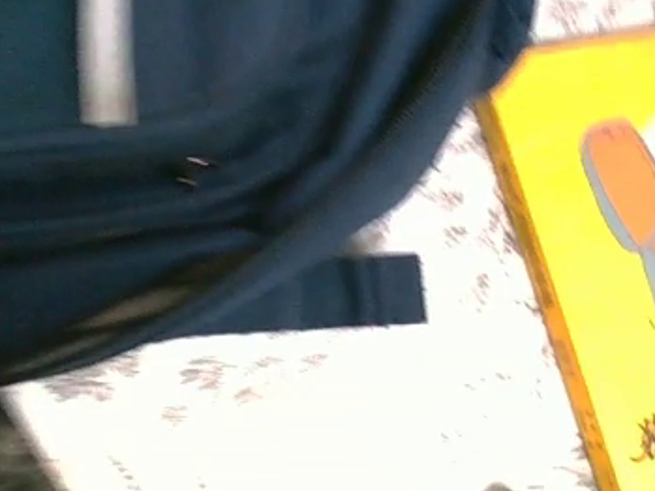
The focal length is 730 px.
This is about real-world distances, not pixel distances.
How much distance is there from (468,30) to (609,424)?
0.151 metres

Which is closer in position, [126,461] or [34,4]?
[34,4]

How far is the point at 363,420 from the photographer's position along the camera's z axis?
0.255 m

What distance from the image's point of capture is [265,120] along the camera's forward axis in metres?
0.207

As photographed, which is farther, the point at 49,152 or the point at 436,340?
the point at 436,340

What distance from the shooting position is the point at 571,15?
322 millimetres

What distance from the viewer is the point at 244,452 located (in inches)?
9.45

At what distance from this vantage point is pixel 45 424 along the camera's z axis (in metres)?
0.224

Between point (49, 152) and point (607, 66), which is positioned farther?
point (607, 66)

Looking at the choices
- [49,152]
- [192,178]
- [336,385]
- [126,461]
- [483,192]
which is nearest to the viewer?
[49,152]

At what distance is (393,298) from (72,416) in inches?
4.38

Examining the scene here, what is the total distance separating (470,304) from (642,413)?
0.243 ft

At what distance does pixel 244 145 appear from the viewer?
0.675 ft

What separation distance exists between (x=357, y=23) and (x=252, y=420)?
0.132 metres

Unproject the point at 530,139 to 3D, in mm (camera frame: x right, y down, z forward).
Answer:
(78, -41, 285)

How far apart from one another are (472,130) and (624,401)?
11.7cm

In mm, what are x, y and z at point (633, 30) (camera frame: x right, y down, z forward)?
(136, -96, 331)

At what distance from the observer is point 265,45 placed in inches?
7.80

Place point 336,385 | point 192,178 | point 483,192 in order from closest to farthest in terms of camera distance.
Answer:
point 192,178, point 336,385, point 483,192

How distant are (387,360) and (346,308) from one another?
27mm

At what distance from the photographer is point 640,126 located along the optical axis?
30.1 cm

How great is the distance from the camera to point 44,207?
182 mm

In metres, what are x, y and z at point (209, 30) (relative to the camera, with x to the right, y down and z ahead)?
(-0.031, -0.057, 0.193)
